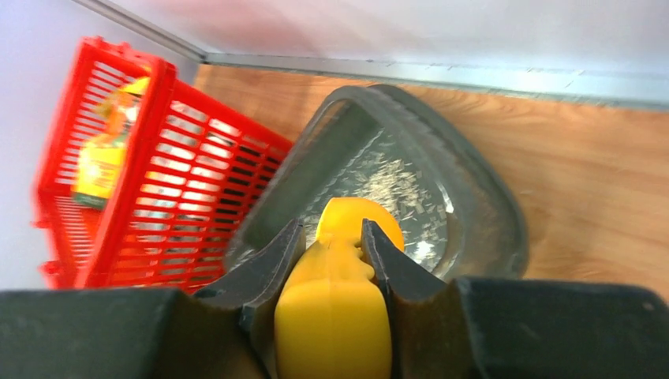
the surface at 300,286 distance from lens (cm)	8
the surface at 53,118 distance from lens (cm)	72
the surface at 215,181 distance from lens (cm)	43
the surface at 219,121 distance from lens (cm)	41
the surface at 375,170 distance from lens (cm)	43
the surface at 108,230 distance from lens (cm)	34
